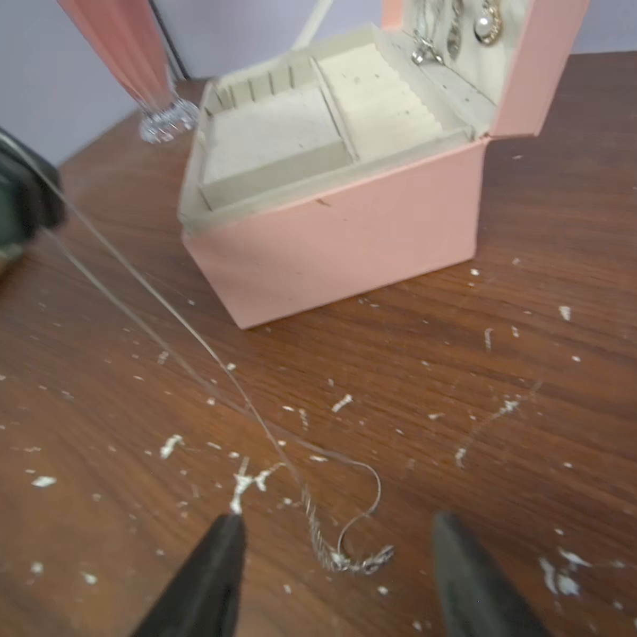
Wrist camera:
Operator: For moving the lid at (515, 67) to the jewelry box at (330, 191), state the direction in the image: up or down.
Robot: Down.
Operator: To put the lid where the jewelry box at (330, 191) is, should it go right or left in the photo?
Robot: Left.
